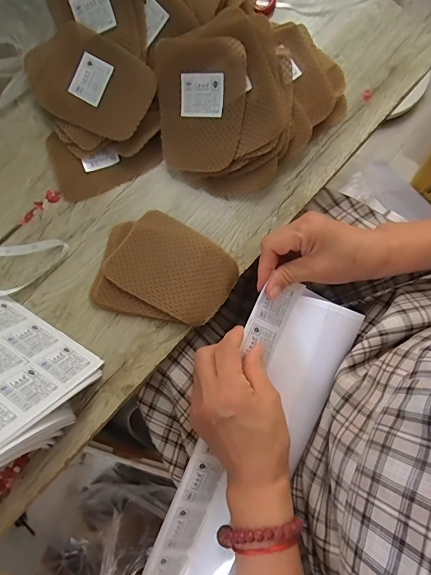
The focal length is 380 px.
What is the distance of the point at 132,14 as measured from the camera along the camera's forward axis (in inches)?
15.85

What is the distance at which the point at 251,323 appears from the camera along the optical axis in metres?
0.36

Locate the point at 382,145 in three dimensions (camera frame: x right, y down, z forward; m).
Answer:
(0.465, -0.395, 1.067)

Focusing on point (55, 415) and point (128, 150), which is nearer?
point (55, 415)

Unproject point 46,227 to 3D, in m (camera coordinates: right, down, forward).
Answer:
(-0.185, -0.065, 0.420)

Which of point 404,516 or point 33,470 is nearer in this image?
point 404,516

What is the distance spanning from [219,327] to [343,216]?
0.640 feet

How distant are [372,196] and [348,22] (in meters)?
0.56

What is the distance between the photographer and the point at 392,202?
994 mm

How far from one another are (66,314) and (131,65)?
27.4 centimetres

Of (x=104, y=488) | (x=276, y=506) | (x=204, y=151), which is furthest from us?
(x=104, y=488)

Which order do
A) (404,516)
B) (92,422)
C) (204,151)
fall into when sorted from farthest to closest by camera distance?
(204,151)
(92,422)
(404,516)

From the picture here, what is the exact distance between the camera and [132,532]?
0.55 m

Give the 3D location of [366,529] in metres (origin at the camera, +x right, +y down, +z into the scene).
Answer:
(0.085, 0.136, 0.215)

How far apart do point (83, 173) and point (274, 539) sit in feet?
1.30

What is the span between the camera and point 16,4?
17.16 inches

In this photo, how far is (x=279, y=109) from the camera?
1.257 ft

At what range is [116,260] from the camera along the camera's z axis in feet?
1.30

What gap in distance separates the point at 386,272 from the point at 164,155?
0.26 metres

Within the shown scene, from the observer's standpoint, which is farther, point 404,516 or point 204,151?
point 204,151

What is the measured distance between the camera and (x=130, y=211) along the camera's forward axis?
42.5 centimetres

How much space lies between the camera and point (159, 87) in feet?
1.33

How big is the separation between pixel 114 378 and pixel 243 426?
0.15 meters
